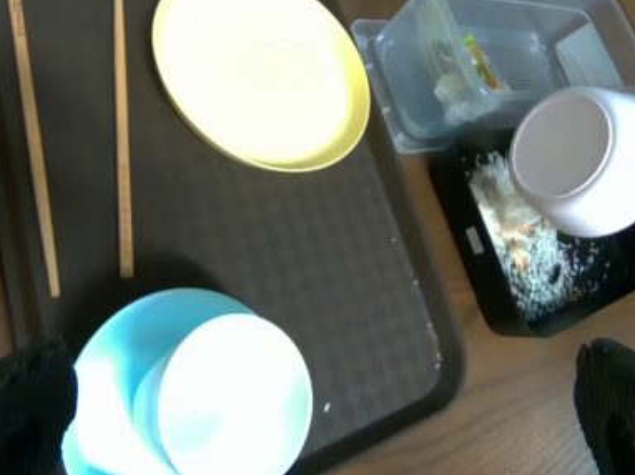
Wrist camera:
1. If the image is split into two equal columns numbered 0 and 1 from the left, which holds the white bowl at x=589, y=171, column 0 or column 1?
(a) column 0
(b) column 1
(b)
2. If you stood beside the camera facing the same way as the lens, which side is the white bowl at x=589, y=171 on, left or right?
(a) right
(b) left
(a)
